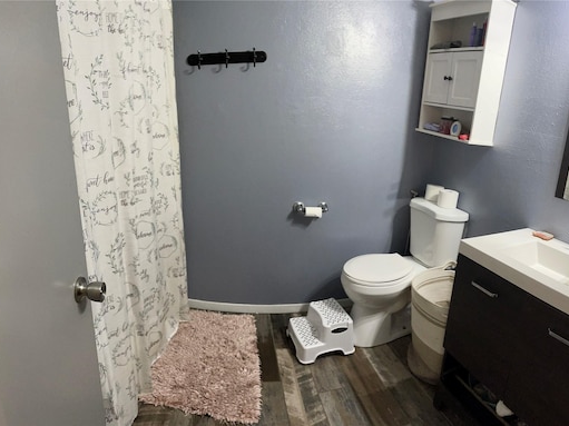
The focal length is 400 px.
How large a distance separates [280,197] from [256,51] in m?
0.89

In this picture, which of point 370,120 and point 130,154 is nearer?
point 130,154

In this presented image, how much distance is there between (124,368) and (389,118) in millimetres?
2048

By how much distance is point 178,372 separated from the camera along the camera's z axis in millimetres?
2226

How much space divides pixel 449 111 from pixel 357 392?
70.5 inches

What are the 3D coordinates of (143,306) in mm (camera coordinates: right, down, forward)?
(-722, 479, 2103)

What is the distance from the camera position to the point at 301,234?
271cm

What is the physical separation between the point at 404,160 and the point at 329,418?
166 cm

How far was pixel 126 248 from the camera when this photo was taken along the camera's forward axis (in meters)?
1.93

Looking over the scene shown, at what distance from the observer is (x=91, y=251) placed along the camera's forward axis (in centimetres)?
151

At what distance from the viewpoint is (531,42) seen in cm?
196

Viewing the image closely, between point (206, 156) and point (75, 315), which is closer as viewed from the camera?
point (75, 315)

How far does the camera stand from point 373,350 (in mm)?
2458

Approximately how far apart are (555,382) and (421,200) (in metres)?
1.42

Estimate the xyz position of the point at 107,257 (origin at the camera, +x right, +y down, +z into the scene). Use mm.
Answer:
(-703, 177, 1643)

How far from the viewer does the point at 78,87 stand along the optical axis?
1.43 m

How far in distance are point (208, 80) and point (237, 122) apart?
292 millimetres

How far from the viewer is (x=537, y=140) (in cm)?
196

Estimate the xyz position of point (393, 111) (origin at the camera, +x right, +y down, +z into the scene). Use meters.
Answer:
(0.71, -0.66, 2.58)

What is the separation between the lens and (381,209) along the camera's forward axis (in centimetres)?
277

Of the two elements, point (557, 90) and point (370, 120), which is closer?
point (557, 90)

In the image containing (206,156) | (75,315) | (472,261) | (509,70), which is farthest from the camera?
(206,156)

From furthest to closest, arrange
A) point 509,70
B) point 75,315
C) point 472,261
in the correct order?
point 509,70
point 472,261
point 75,315
